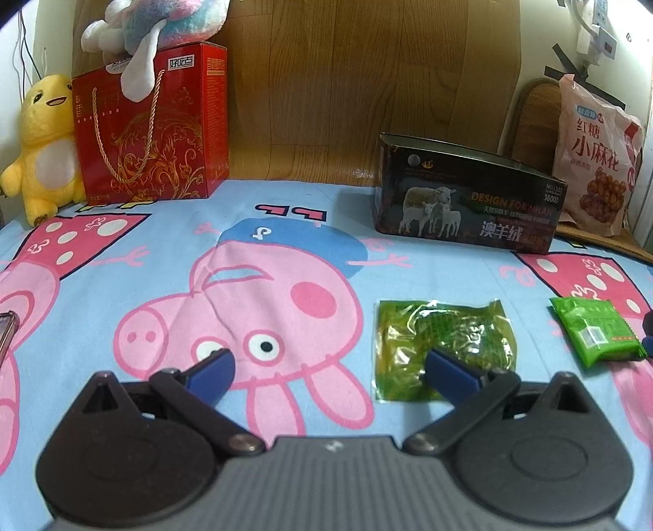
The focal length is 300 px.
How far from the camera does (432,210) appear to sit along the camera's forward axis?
262 mm

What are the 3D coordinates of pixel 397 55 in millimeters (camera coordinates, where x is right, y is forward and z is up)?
(86, 319, 301)

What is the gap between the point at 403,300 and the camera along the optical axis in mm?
200

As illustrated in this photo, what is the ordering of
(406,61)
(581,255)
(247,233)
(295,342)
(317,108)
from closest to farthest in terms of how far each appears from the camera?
(295,342), (247,233), (581,255), (406,61), (317,108)

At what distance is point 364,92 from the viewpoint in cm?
36.0

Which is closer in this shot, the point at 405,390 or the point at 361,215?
the point at 405,390

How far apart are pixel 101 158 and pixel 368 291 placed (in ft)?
1.24

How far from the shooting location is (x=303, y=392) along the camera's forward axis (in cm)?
13.9

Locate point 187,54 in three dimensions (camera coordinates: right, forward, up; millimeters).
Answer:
(-161, 236, 249)

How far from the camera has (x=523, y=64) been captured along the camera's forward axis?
31.2cm

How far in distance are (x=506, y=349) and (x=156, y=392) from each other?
0.18 m

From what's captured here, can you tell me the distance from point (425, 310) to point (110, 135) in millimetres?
405

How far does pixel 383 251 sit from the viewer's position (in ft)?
0.83

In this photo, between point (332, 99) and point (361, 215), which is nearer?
point (361, 215)

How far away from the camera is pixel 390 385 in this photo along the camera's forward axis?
0.472ft

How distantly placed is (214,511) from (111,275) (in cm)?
23.2

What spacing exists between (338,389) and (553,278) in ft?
0.77

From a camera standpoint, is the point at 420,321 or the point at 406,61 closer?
the point at 420,321

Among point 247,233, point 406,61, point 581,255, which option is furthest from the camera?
point 406,61

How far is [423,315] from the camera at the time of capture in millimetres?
178

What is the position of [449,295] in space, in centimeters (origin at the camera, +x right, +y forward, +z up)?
(8.3, 20.7, -1.1)

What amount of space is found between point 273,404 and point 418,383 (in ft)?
0.24

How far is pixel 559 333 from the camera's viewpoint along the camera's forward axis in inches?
6.94
